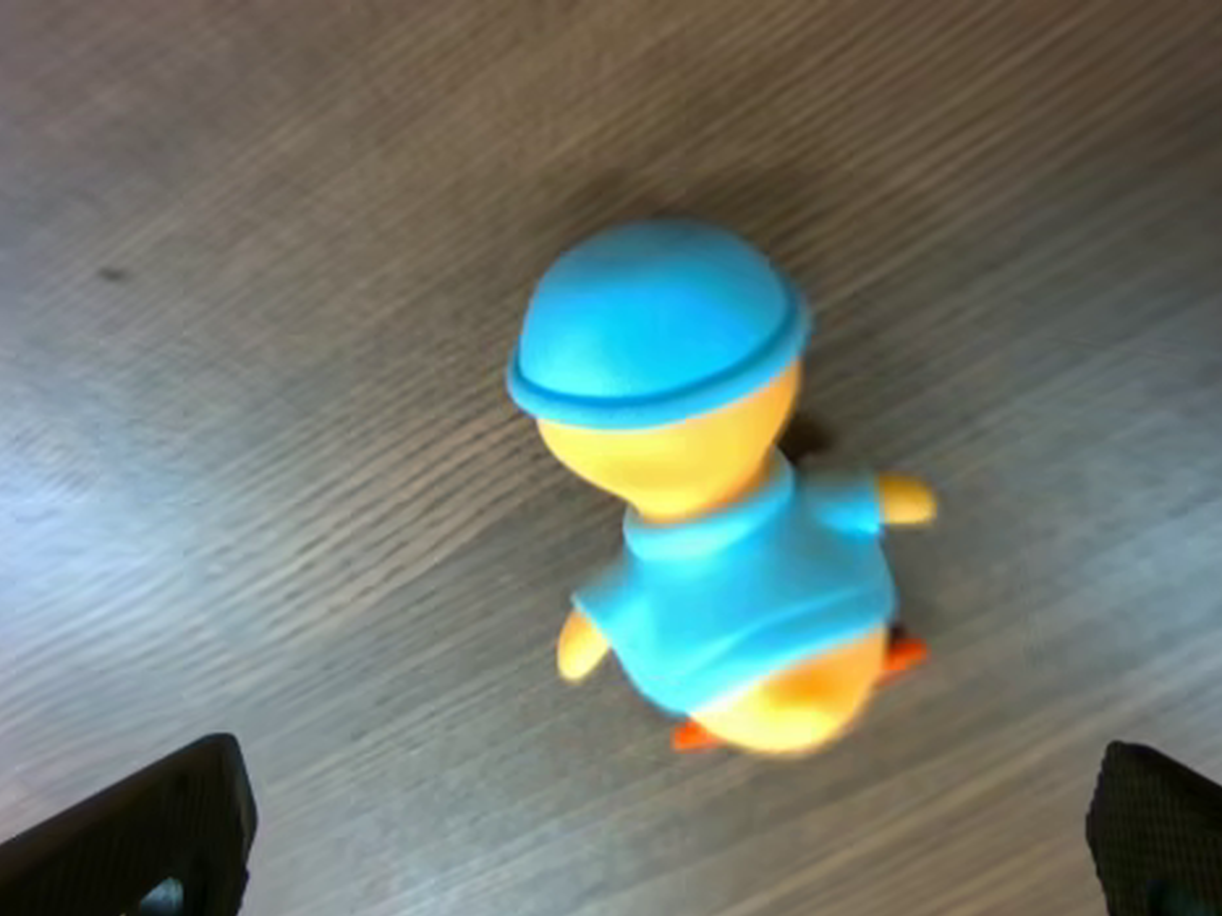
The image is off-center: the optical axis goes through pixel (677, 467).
Using a camera-centered coordinate system with x right, y down, z forward, where is the yellow duck, in cm?
1.1, 2.4, 15.3
